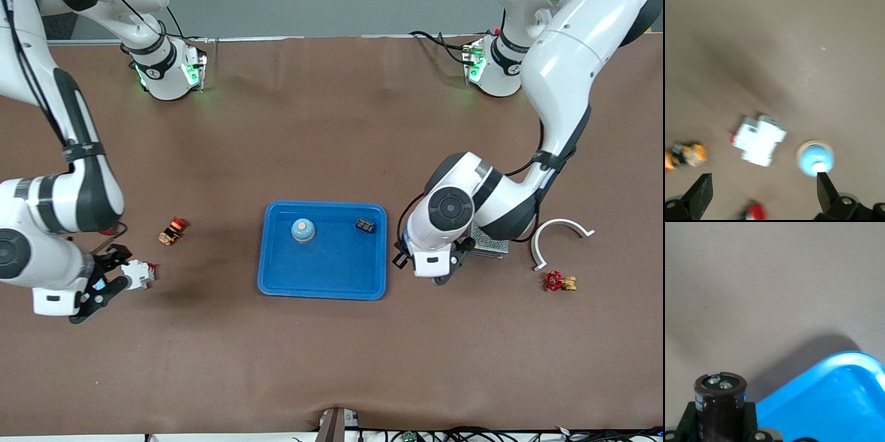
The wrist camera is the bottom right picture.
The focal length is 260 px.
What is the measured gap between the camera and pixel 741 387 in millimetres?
144

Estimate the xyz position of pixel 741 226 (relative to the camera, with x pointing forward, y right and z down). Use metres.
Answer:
(0.232, -0.030, -0.097)

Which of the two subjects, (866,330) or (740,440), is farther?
(866,330)

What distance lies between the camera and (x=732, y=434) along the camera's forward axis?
14.2 cm

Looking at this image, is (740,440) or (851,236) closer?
(740,440)

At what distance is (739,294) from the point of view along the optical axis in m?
0.25

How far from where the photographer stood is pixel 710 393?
0.13m

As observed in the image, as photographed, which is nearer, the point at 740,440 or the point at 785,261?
the point at 740,440

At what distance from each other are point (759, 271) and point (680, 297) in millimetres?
82

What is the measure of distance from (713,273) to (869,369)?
16.7 centimetres

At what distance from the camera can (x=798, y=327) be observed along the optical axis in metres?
0.26

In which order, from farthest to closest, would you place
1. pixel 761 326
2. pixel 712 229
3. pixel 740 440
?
pixel 761 326 > pixel 712 229 > pixel 740 440

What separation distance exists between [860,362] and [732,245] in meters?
0.16

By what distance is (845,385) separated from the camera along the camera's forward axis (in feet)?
0.90

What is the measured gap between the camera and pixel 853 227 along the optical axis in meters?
0.24

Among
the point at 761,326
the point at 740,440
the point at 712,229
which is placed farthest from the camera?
the point at 761,326

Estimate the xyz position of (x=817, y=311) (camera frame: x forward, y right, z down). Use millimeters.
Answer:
(256, 41, -20)

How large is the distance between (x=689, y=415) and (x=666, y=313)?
14.0cm

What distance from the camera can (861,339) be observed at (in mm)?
266

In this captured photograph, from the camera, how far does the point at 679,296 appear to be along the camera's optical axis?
24.2 cm

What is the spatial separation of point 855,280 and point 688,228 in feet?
0.54

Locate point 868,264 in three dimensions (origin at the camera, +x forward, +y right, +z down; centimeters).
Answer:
(25.0, 8.5, -6.2)

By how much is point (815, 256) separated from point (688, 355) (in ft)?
0.52
